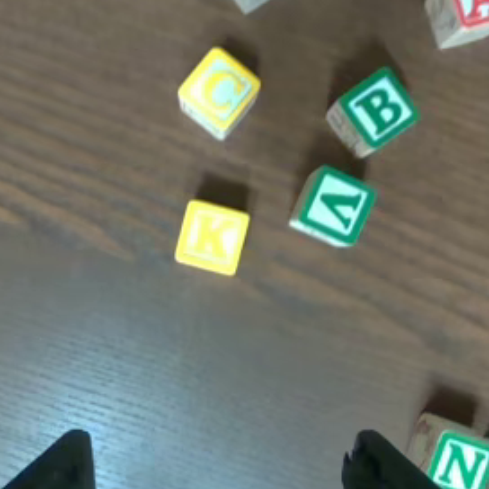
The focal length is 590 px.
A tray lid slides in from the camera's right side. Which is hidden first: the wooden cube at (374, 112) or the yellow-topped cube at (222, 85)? the wooden cube
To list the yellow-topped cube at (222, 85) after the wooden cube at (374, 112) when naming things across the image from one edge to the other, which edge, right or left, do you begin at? right
